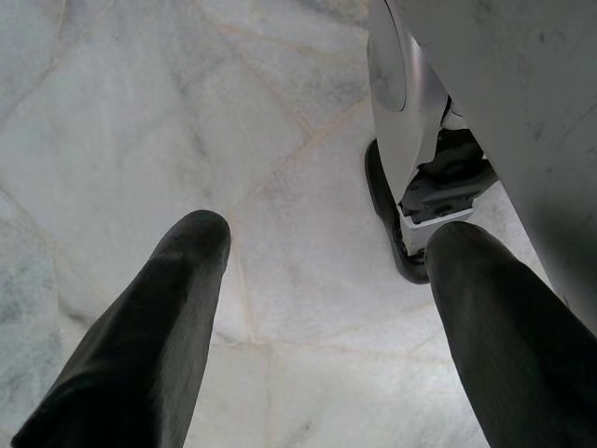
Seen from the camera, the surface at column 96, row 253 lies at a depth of 56 cm.
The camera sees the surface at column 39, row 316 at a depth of 58 cm.
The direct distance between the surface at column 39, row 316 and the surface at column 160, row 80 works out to 40 cm.
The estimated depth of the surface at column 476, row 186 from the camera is 28 cm.
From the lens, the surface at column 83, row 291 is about 56 cm away.
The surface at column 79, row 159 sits 54 cm from the camera.
